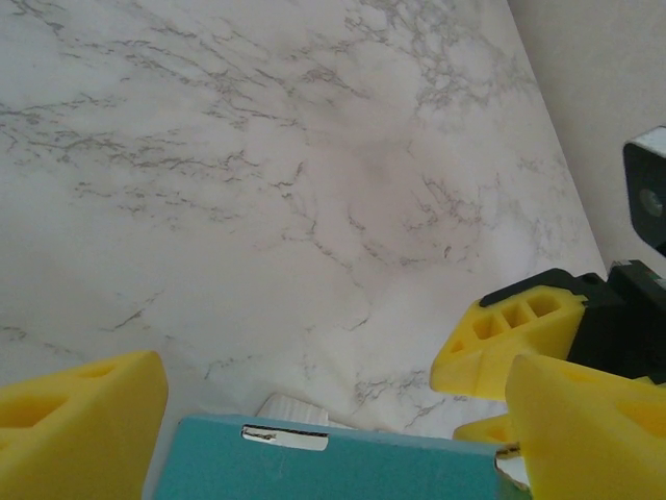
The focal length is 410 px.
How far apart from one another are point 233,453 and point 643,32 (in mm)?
739

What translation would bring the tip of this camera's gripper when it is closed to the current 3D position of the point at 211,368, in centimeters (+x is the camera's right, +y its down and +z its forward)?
(-5.3, 2.2, 8.2)

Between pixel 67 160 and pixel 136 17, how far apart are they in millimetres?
85

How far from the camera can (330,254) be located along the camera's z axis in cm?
24.0

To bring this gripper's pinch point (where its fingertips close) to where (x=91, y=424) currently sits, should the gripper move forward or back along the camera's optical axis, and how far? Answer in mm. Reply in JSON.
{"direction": "back", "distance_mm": 27}

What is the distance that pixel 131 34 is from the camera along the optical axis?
0.624ft

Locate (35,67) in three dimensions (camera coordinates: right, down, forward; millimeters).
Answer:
(-117, -72, 160)

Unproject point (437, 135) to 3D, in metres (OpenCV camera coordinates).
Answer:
(0.095, -0.100, 0.364)

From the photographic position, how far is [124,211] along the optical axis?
0.553 feet

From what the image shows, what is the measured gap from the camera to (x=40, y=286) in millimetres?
143

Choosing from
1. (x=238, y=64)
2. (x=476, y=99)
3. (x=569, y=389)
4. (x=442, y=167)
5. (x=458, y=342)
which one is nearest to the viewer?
(x=569, y=389)

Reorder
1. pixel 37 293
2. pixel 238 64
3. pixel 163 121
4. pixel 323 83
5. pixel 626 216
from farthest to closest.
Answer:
pixel 626 216, pixel 323 83, pixel 238 64, pixel 163 121, pixel 37 293

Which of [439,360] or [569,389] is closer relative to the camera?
[569,389]

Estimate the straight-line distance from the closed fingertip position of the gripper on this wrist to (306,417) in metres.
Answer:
0.120

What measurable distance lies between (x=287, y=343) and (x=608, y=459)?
0.159 m

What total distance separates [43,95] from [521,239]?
1.383 feet

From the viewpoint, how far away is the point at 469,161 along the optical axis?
394mm

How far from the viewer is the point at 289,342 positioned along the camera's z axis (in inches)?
8.14

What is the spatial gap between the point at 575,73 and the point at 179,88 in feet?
2.141

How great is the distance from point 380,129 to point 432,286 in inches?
4.88

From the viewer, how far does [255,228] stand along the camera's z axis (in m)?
0.210

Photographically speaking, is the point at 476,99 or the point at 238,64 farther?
the point at 476,99

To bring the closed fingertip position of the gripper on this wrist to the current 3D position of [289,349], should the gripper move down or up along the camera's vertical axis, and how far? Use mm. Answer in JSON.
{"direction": "down", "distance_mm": 21}

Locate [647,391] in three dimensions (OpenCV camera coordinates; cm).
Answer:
(5.7, 2.6, 7.2)

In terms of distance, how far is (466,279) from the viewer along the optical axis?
33.6cm

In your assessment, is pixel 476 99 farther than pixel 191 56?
Yes

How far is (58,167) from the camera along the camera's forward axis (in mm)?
156
